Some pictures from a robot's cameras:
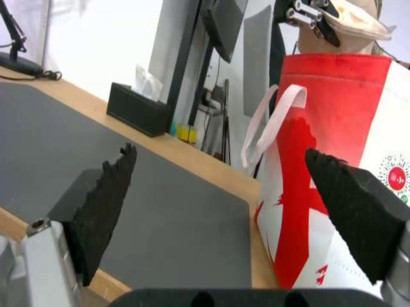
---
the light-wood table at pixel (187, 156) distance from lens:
29.8 inches
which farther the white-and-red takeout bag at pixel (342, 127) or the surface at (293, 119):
the surface at (293, 119)
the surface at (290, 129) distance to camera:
12.9 inches
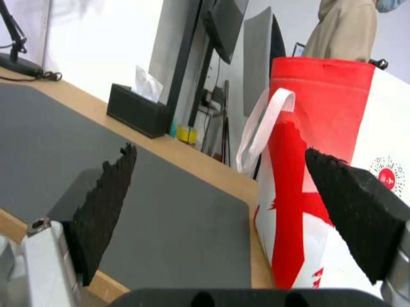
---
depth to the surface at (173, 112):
44.8 inches
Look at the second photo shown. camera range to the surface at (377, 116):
9.9 inches
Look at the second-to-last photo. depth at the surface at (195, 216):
18.3 inches
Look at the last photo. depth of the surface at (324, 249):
10.9 inches
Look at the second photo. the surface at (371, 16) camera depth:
36.4 inches
